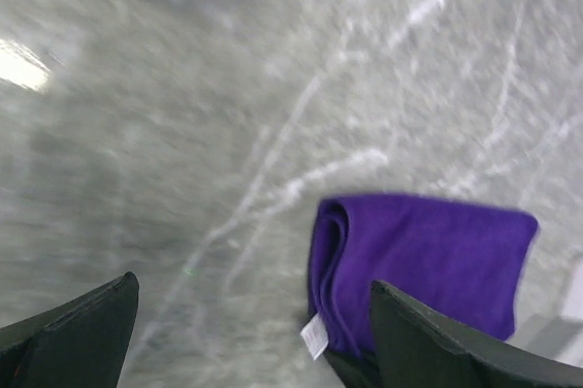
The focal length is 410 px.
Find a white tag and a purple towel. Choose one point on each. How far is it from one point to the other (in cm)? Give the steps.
White tag: pixel (314, 333), depth ≈ 30.1 cm
Purple towel: pixel (453, 256), depth ≈ 37.3 cm
Gap in the image plane ≈ 14.8 cm
Depth gap = 37.3 - 30.1 = 7.2 cm
Distance = √(gap in the image plane² + depth gap²) = √(14.8² + 7.2²) = 16.5 cm
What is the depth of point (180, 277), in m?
0.246
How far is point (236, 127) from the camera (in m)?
0.243
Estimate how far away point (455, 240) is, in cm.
36.7
